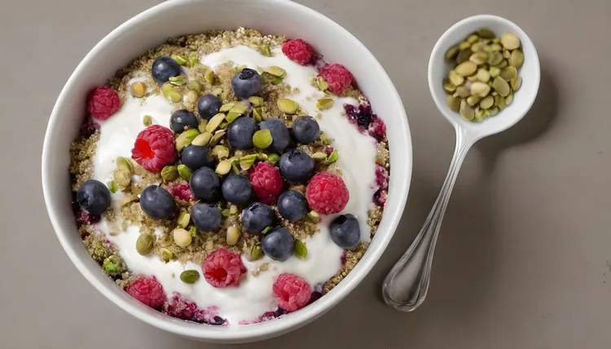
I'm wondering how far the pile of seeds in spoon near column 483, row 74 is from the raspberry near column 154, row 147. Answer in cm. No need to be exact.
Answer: 16 centimetres
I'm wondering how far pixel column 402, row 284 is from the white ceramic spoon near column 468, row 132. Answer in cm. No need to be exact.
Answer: 8 centimetres
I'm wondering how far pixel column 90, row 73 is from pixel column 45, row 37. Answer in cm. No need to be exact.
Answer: 8 centimetres
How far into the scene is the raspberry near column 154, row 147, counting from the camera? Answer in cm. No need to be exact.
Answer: 35 centimetres
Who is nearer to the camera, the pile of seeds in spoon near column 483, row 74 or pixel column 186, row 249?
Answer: pixel column 186, row 249
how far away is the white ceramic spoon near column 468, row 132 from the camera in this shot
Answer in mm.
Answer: 421 millimetres
